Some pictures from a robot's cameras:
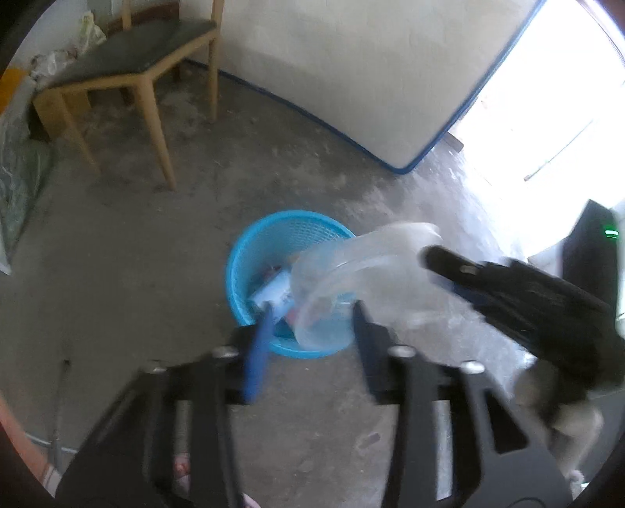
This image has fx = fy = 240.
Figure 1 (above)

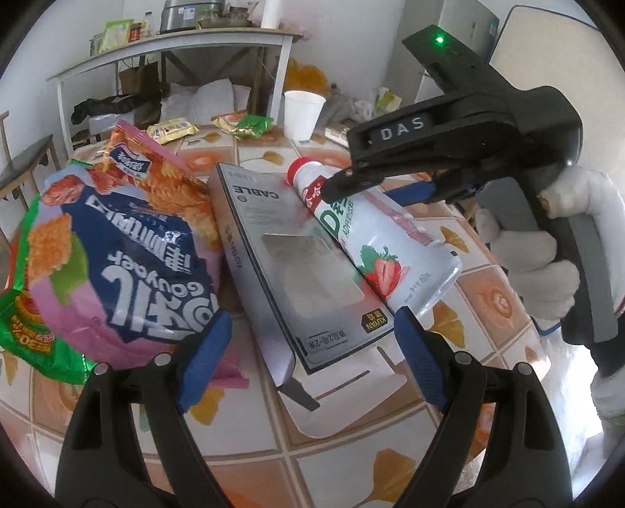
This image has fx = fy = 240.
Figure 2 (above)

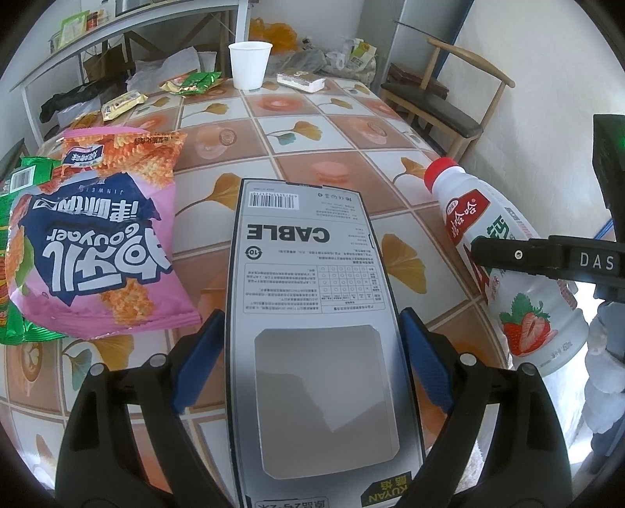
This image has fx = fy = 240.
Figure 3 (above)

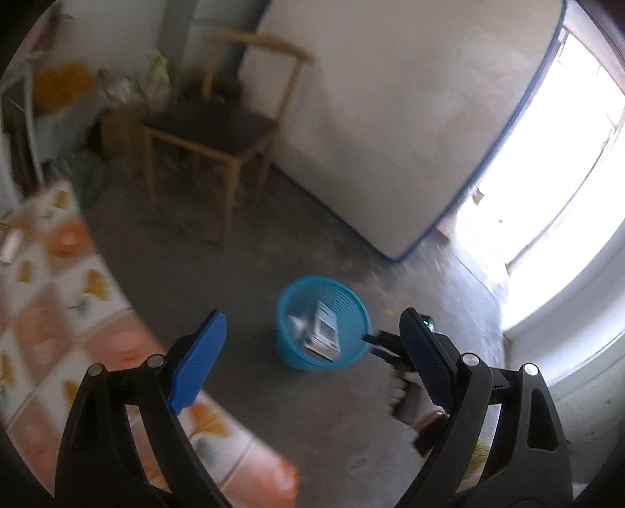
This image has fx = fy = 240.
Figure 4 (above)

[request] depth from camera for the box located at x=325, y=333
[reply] 58.7 centimeters.
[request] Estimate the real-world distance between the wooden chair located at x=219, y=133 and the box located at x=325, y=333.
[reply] 63.7 centimeters.
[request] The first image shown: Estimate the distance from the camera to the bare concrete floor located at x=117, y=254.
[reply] 49.0 centimeters.
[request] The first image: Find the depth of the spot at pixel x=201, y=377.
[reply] 6.8 centimeters.
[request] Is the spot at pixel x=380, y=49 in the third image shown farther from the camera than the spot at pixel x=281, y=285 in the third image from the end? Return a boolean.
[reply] True
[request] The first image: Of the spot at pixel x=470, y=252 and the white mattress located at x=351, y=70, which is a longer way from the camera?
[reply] The spot at pixel x=470, y=252.
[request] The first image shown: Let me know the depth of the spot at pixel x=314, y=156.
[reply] 78.3 centimeters.
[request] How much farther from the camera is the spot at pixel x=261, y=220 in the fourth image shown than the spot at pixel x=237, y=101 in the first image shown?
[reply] 21.6 centimeters.
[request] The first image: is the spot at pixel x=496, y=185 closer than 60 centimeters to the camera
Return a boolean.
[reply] False
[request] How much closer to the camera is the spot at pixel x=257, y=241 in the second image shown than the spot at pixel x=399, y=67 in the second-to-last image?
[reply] 86.2 centimeters.
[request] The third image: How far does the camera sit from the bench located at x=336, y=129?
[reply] 27.4 centimeters.
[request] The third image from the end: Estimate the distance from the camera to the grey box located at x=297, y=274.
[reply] 14.5 centimeters.
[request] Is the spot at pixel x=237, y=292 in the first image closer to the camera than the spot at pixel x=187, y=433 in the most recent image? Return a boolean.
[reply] False
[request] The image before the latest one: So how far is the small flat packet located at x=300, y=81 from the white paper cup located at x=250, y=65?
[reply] 9.4 centimeters.
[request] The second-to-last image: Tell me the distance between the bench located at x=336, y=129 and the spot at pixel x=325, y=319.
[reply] 25.0 centimeters.
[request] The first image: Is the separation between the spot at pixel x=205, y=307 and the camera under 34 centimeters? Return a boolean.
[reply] False
